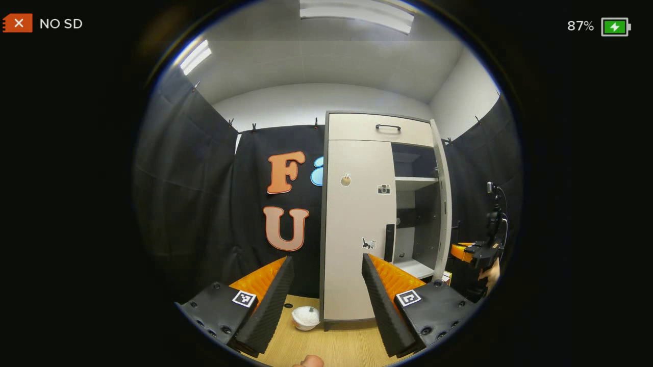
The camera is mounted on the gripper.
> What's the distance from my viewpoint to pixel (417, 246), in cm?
68.3 centimetres
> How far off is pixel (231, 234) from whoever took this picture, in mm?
1010 millimetres
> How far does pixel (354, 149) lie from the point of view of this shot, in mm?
565 millimetres
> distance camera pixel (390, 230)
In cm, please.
45.6 centimetres
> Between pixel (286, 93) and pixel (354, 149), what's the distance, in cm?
222.1 centimetres
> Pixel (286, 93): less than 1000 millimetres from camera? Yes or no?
No
